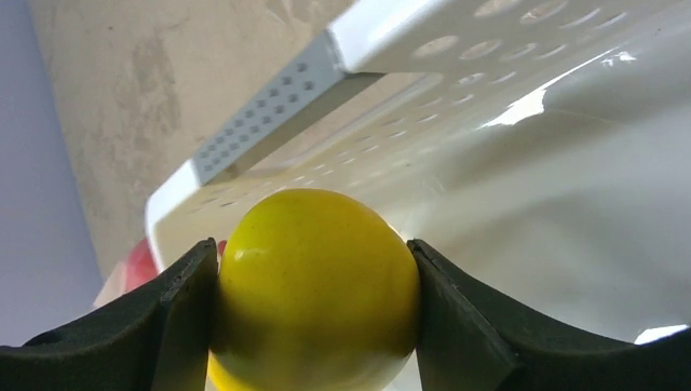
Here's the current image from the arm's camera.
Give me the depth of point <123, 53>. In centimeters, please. 39.7
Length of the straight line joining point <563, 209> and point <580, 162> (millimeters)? 16
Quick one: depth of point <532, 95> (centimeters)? 15.1
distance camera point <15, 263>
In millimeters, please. 598
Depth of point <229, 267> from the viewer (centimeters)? 11.9
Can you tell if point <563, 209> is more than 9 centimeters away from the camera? Yep.
